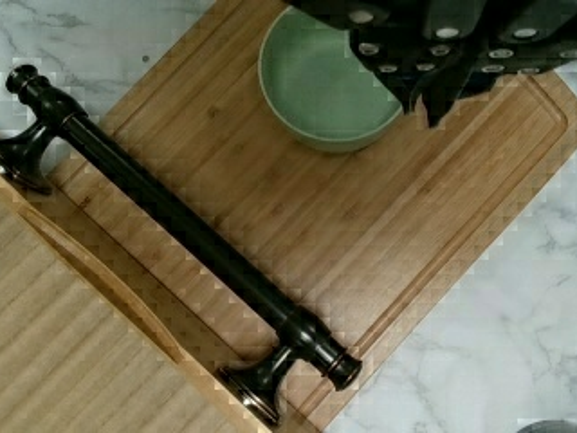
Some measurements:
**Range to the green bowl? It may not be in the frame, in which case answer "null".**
Depth: 44.3 cm.

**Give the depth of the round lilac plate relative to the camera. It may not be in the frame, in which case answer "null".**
null

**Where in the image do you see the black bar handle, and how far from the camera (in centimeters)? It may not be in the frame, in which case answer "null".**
188,244, 36.9 cm

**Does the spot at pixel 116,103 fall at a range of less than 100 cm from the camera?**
yes

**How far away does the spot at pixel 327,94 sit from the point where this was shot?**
Maybe 44.2 cm.

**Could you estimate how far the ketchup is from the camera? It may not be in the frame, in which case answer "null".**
null

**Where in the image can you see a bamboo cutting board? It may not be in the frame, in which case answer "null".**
357,224

